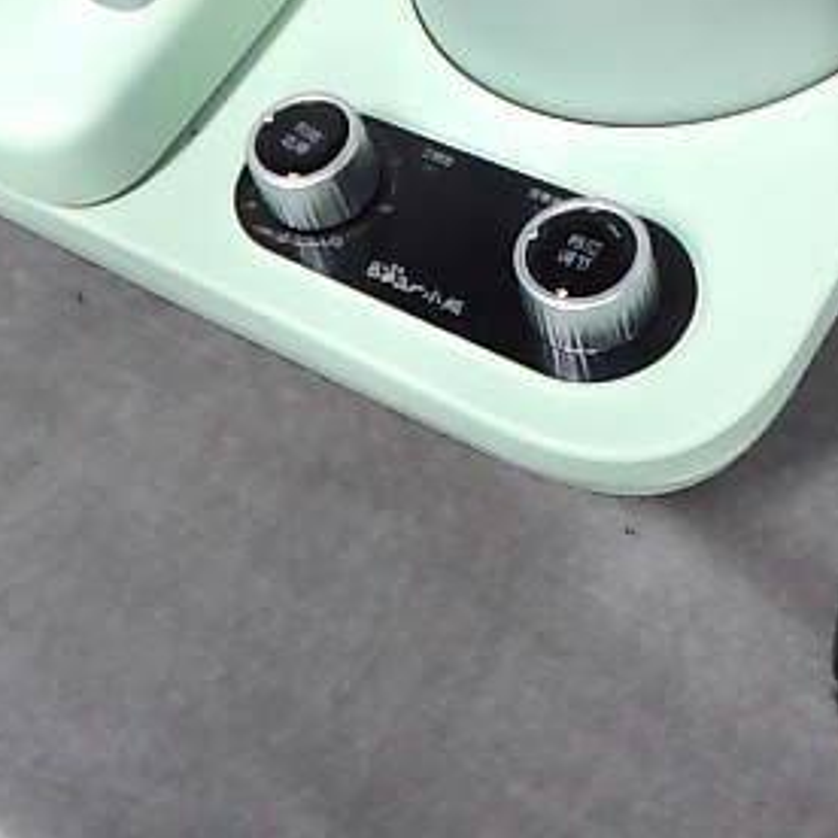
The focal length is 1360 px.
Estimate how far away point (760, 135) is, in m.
0.35
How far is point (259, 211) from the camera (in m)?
0.38
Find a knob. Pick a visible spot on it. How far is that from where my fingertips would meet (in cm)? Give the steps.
Where the fingertips would meet: pixel (360, 641), depth ≈ 12.3 cm
Knob: pixel (314, 162), depth ≈ 36.2 cm
Ahead = object depth − fingertip depth = 36.2 − 12.3 = 23.9 cm
Right of the fingertips ≈ -1.0 cm
Down from the fingertips ≈ -6.9 cm
Distance = √(ahead² + right² + down²) = √(23.9² + (-1.0)² + (-6.9)²) = 24.9 cm
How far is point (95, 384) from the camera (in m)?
0.43
